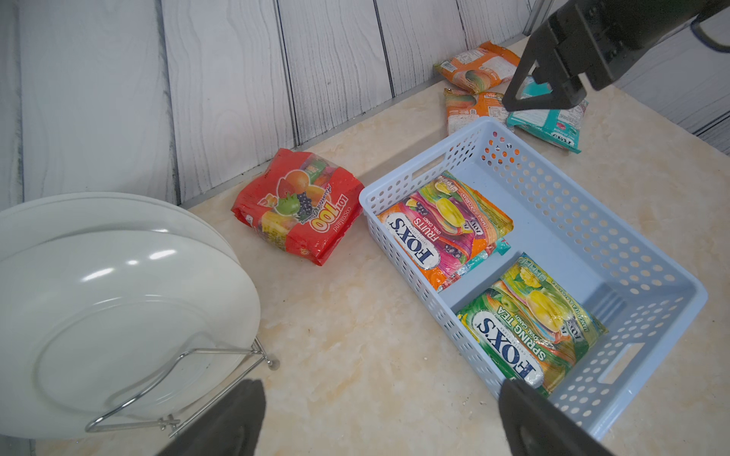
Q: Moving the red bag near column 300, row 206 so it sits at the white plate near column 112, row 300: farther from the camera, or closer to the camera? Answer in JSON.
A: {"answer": "closer"}
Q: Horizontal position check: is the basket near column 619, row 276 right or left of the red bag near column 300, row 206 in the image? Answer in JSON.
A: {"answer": "right"}
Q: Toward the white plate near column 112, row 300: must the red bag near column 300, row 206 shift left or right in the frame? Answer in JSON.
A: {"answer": "left"}
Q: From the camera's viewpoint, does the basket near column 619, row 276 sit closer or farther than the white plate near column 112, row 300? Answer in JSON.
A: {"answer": "farther"}
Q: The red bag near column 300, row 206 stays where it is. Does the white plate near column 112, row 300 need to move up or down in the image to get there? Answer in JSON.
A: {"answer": "up"}
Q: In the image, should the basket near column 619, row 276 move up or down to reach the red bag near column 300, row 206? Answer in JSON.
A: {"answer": "up"}
